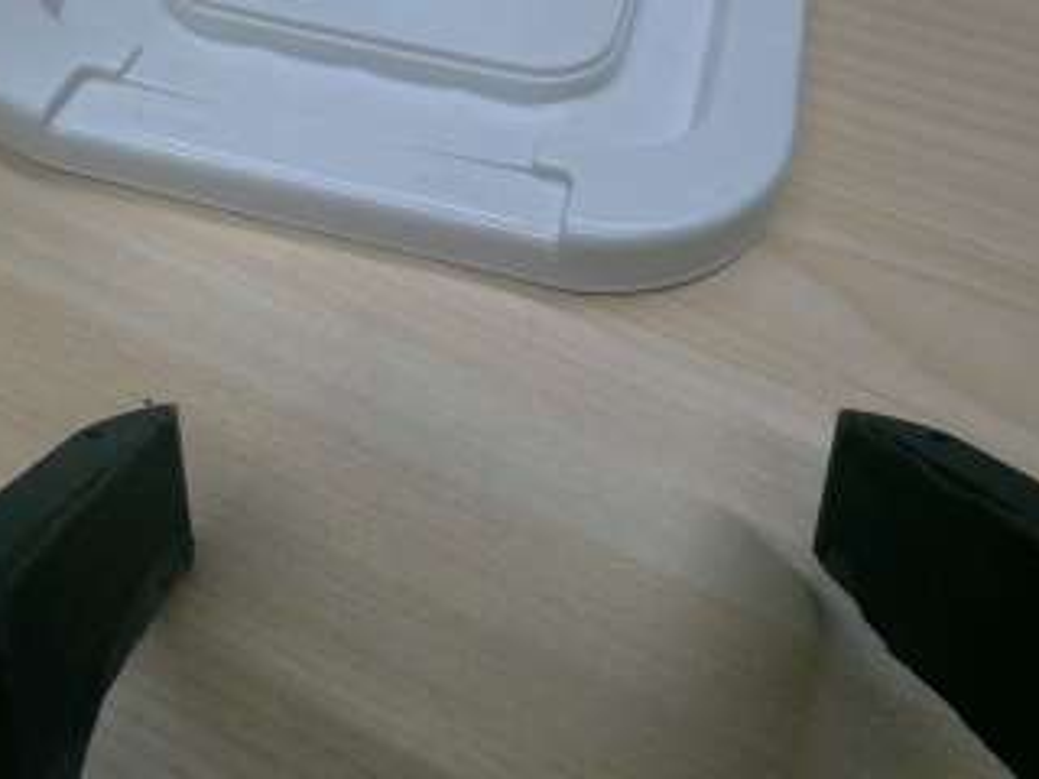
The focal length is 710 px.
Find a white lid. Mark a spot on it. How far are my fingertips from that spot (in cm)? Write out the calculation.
Where the fingertips would meet: pixel (496, 430), depth ≈ 11.2 cm
White lid: pixel (543, 141), depth ≈ 12.4 cm
Ahead = object depth - fingertip depth = 12.4 - 11.2 = 1.2 cm
Right of the fingertips ≈ 0.9 cm
Down from the fingertips ≈ -5.0 cm
Distance = √(ahead² + right² + down²) = √(1.2² + 0.9² + (-5.0)²) = 5.2 cm
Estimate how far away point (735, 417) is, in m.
0.11
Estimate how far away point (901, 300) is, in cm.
12.6
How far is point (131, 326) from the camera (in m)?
0.12
